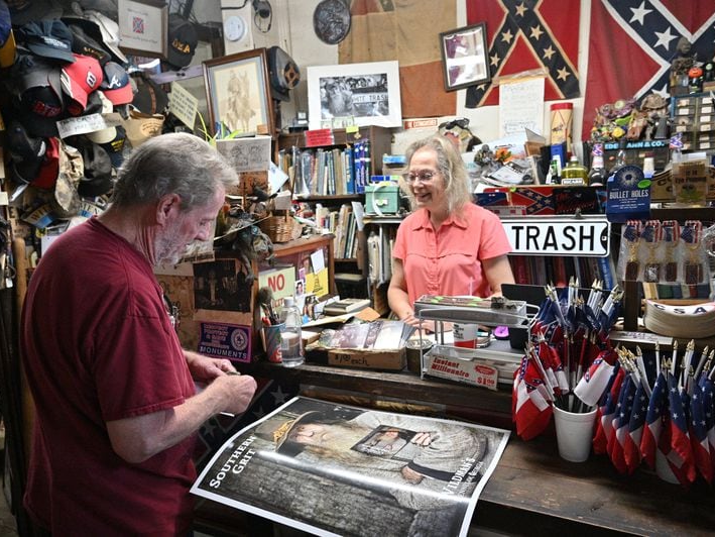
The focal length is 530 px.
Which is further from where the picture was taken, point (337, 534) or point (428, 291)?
point (428, 291)

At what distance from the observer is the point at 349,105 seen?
4447mm

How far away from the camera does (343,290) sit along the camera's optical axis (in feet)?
13.7

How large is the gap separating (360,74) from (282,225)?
3020 millimetres

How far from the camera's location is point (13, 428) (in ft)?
8.02

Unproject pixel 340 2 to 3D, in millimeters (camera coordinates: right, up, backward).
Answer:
(-145, 2268, -4515)

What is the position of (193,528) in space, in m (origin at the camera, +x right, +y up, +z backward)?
(-0.44, -0.70, -1.43)

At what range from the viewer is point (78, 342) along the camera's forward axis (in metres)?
1.07

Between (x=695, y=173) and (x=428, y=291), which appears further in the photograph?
(x=428, y=291)

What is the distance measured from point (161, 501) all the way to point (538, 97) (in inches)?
145

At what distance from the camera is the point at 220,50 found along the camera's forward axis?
4.77 m

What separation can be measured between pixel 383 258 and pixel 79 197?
210cm

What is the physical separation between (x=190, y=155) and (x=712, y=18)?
12.1 feet

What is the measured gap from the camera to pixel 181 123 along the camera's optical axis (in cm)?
341

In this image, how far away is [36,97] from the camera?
227 centimetres

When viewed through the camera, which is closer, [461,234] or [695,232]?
[695,232]

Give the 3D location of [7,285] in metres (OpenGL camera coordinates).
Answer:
(-1.56, -0.07, -2.38)

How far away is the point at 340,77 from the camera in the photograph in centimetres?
446

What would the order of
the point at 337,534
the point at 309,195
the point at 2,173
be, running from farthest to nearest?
the point at 309,195
the point at 2,173
the point at 337,534

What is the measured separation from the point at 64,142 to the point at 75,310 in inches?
72.3

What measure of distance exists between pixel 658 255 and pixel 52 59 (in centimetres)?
244

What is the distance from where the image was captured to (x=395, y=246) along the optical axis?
8.37ft

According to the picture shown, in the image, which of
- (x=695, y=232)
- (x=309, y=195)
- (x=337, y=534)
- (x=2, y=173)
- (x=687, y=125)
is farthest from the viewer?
(x=309, y=195)
